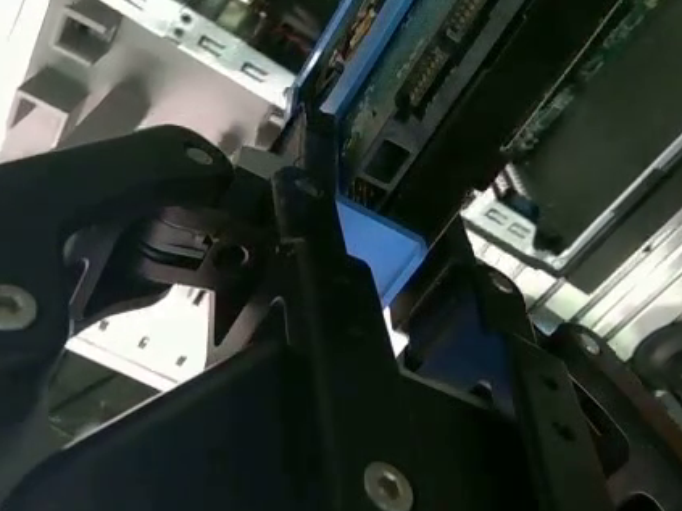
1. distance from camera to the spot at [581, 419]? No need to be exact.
9 cm.
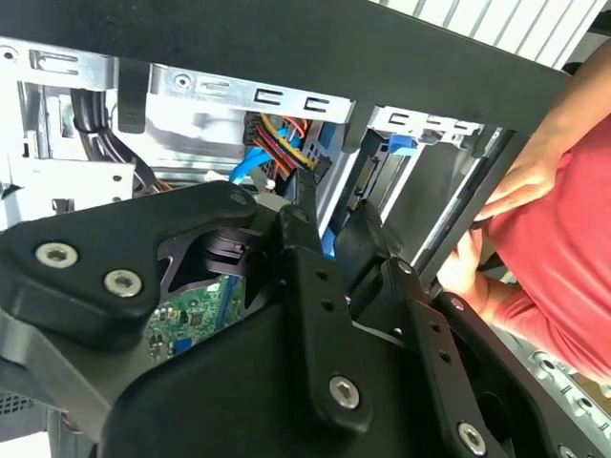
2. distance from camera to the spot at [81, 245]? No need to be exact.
7 cm.
